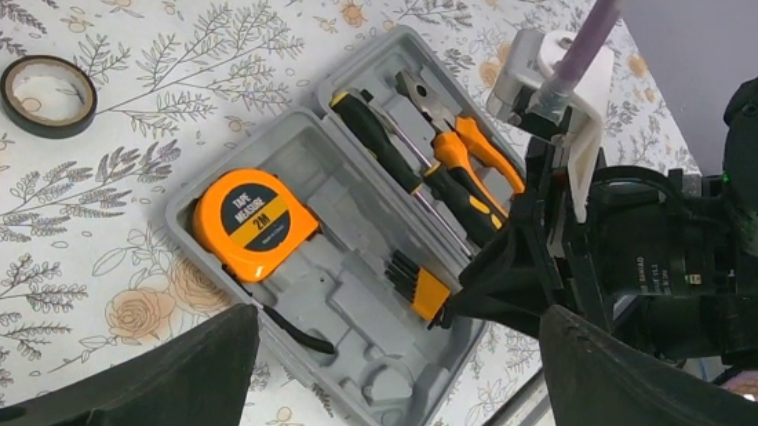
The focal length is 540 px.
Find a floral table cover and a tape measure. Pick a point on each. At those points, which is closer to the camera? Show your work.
Floral table cover: pixel (203, 21), depth ≈ 34.5 cm
Tape measure: pixel (251, 222), depth ≈ 30.1 cm
Comparison: 30.1 < 34.5
Answer: tape measure
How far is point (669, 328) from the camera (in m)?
0.482
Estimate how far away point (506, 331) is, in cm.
42.3
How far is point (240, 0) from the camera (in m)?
0.365
